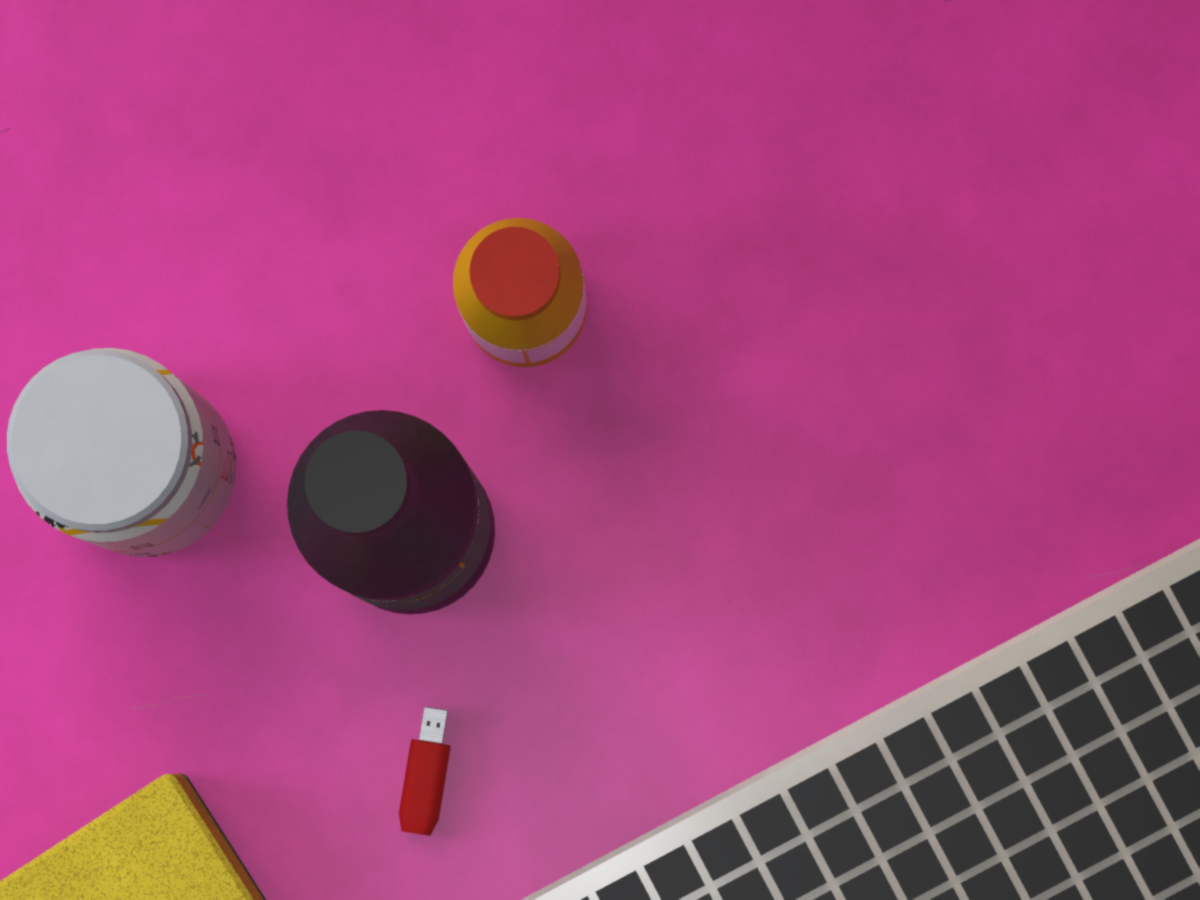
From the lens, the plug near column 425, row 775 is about 1.27 metres away.
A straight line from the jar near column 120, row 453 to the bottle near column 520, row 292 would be 0.14 metres long.
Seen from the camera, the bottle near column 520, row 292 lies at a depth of 1.20 metres.
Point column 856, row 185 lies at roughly 1.30 metres from the camera.
